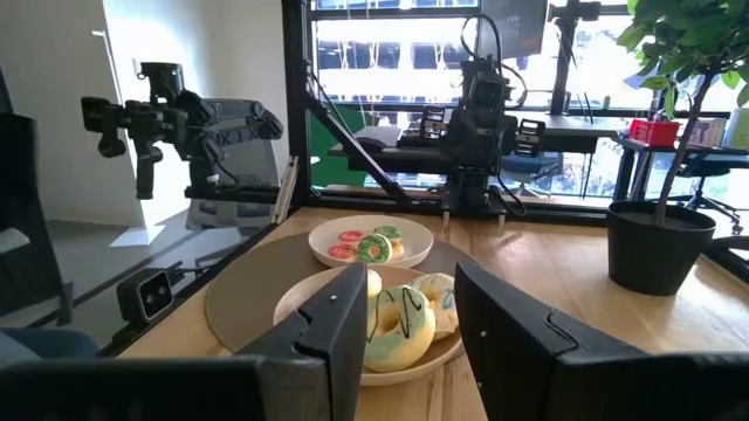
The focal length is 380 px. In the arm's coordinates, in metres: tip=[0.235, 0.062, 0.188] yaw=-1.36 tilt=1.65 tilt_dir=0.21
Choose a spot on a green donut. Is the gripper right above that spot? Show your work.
Green donut: at (376, 247)
Going straight down, the gripper lands: below the picture
Error right in the picture: about -0.018 m
Error up in the picture: about 0.406 m
Picture right, in the arm's axes = (cos(yaw), sin(yaw)) = (cos(-1.36), sin(-1.36)) = (0.209, -0.978)
Picture up, in the arm's axes = (-sin(yaw), cos(yaw)) = (0.978, 0.209)
Move = error right * picture right + error up * picture up = -0.018 * (0.209, -0.978) + 0.406 * (0.978, 0.209) = (0.393, 0.102) m
Goal = tip + move = (0.235, 0.062) + (0.393, 0.102) = (0.628, 0.164) m
Distance to move = sqrt(0.393^2 + 0.102^2) = 0.406 m
Lined up (within 0.02 m)? 0.406 >= 0.02, so no
